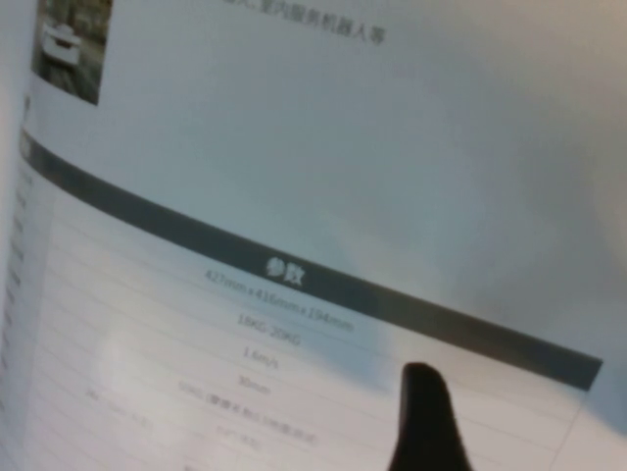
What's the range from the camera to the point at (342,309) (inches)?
5.4 inches
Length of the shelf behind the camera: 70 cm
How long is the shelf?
70 cm
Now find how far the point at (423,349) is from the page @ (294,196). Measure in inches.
1.8 inches
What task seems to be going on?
The camera seems to be viewing a printed specification page up close.
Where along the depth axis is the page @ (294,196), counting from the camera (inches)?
5.3 inches
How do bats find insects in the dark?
Many bats use echolocation, making calls and listening for the echoes.
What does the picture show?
A blurry, tilted page with Chinese text, a dark header bar and a table of specifications, with a dark finger-like shape at the bottom.
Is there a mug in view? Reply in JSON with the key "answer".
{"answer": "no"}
